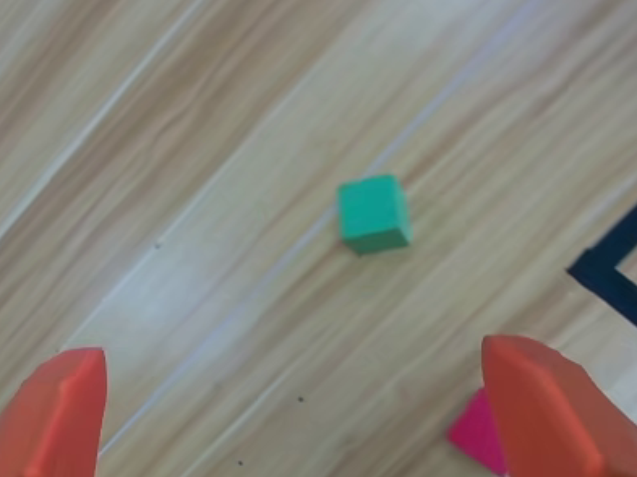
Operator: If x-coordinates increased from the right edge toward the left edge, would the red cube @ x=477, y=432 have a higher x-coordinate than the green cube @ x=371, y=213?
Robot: no
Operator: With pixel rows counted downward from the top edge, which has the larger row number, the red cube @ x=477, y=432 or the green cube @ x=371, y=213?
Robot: the red cube
